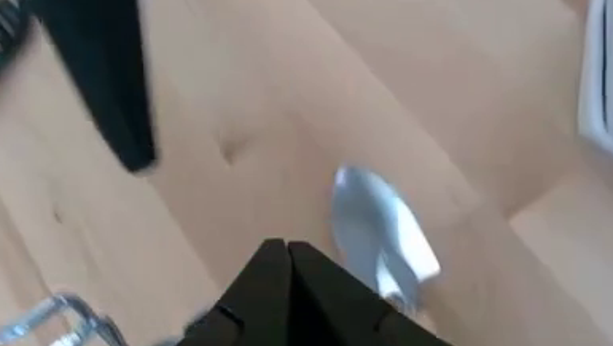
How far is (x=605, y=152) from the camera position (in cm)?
26.3

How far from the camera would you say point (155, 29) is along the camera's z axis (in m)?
0.32

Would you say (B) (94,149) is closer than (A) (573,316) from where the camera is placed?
No

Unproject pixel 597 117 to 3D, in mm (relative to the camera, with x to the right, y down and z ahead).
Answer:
(127, -25, 244)

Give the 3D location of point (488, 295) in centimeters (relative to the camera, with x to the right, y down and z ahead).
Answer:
(8.7, 6.0, 26.3)

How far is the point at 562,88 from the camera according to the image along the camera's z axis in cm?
27.2

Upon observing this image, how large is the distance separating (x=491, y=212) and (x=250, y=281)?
0.21 meters

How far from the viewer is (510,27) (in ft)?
0.92

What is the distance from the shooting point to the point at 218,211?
0.29 metres

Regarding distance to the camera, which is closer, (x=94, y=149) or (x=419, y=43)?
(x=419, y=43)

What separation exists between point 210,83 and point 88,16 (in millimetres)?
202

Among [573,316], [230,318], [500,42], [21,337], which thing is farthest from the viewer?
[21,337]

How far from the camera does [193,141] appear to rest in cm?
30.4

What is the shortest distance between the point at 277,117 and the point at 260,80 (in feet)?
0.08

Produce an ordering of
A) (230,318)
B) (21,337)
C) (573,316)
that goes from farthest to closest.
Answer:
(21,337)
(573,316)
(230,318)

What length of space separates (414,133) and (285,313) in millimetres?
221

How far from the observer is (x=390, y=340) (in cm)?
6.6

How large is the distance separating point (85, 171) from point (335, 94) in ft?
0.54

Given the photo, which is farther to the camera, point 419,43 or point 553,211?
point 419,43

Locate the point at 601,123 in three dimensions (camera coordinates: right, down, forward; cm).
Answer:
(12.8, -2.2, 24.4)

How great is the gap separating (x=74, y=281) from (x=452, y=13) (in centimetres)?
27.0

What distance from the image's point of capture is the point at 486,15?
0.28 metres

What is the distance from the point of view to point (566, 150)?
10.50 inches
